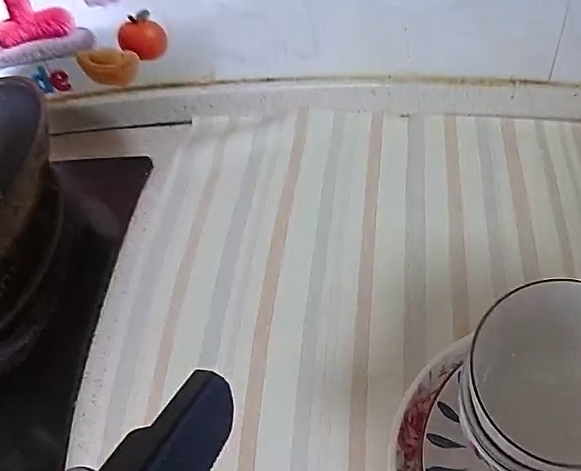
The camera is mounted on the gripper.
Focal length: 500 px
Query: Distance of pixel (360, 271) from the lens? A rough figure will do.
Result: 17 inches
Query: How much distance separates the camera from pixel (113, 188)? A rough figure will do.
Result: 21 inches
Query: Quick check: how far is pixel (288, 221) from pixel (361, 113)? A rough figure will do.
Result: 6 inches
Query: Which has the larger distance to the camera, pixel (342, 380) or pixel (484, 92)?
Result: pixel (484, 92)
Query: Straight-line distance, pixel (350, 135) to pixel (484, 92)? A rough figure will do.
Result: 6 inches
Query: Let me know the depth of pixel (361, 113). A rough figure will do.
Result: 21 inches
Query: Distance of pixel (288, 221) from the lens? A rough figure will do.
Result: 18 inches
